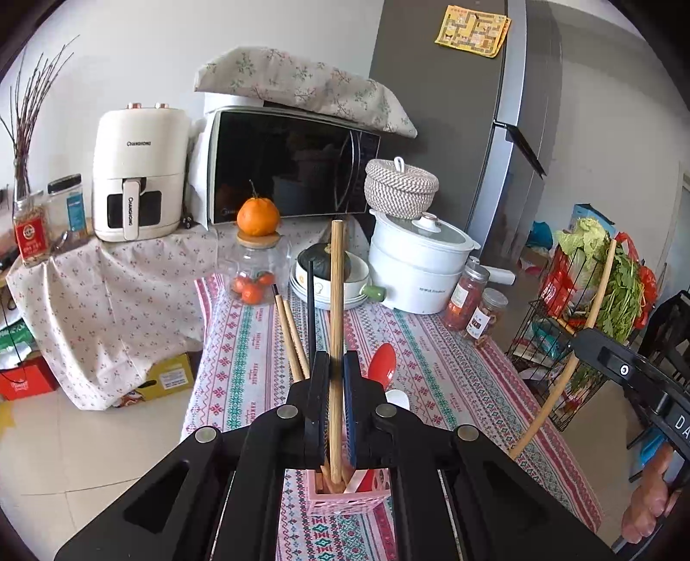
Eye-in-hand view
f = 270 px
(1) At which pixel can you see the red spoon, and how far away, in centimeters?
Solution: (x=382, y=360), 22.8 cm
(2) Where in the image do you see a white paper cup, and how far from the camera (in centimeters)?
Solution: I'd need a view that shows the white paper cup, and this one doesn't.
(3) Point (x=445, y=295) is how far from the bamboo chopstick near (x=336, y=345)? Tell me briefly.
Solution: Estimated: 47.5 cm.
